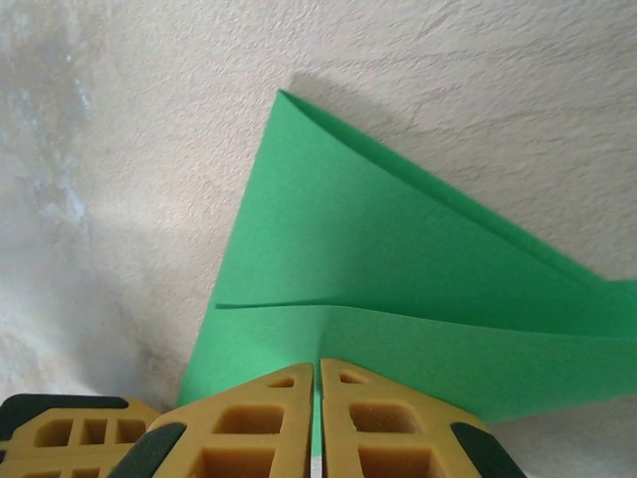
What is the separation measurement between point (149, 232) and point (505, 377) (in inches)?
4.22

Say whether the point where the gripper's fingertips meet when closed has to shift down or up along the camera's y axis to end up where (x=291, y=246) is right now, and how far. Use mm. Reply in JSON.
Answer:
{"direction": "up", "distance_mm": 31}

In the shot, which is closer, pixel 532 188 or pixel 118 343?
pixel 532 188

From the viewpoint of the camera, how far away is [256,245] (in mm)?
100

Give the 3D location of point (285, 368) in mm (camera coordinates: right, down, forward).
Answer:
(-7, 29, 85)

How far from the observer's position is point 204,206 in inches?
4.24

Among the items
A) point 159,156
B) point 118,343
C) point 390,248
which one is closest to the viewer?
point 390,248

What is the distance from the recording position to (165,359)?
146mm

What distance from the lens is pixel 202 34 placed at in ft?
0.29

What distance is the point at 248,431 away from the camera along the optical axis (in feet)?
0.24

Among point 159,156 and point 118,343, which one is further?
point 118,343

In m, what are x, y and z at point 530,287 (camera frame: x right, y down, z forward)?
(0.039, 0.009, 0.072)

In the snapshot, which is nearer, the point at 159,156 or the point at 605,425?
the point at 605,425

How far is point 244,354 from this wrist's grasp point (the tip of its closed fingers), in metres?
0.03

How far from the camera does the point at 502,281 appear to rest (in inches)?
2.93

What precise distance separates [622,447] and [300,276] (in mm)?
71

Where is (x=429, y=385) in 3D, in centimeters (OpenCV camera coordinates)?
(2.4, 3.2, 8.3)

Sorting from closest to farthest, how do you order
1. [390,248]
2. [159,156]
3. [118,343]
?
[390,248] → [159,156] → [118,343]

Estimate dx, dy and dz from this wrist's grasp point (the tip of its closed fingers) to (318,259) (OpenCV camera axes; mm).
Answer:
(0, -28, 2)

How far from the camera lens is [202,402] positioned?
0.232ft

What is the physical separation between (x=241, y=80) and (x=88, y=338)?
15.1 centimetres

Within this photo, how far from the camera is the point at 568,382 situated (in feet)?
0.23

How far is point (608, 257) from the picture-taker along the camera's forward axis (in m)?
0.06

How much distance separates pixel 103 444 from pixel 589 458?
14.1 cm

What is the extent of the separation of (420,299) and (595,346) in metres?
0.03

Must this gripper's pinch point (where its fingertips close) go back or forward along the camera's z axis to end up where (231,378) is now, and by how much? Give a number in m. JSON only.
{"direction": "forward", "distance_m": 0.027}
